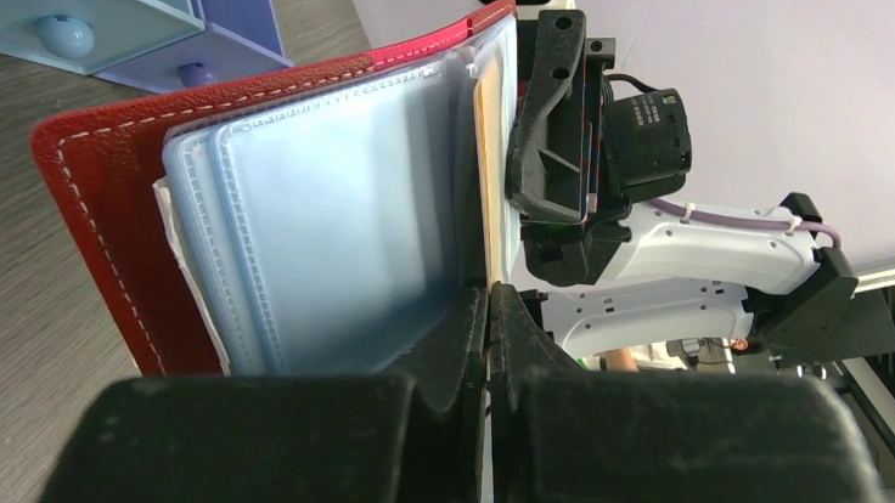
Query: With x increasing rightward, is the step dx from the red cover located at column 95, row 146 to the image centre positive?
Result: Yes
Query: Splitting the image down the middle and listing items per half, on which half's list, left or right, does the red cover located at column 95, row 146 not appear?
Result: Right
